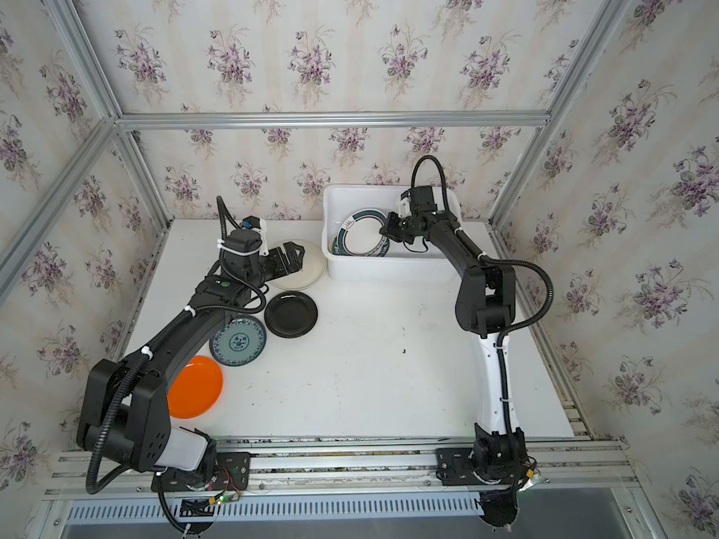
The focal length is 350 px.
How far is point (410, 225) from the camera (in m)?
0.92
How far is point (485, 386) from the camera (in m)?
0.67
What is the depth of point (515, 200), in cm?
119.4
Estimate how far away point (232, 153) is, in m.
1.11
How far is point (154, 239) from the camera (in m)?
1.22
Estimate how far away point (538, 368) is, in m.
0.91
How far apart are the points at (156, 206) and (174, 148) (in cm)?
20.8
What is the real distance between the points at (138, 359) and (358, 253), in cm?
75.7
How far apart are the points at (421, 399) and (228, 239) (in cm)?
60.0
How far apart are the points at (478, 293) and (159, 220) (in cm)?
104.6
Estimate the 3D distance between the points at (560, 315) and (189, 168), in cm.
120.5
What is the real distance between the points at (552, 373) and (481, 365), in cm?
40.1
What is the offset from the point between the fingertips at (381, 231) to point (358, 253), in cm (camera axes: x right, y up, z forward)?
-6.7, -6.8, 2.2
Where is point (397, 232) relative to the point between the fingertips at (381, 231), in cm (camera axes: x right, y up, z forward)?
2.7, -1.1, -10.2
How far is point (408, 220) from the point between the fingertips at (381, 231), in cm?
14.5
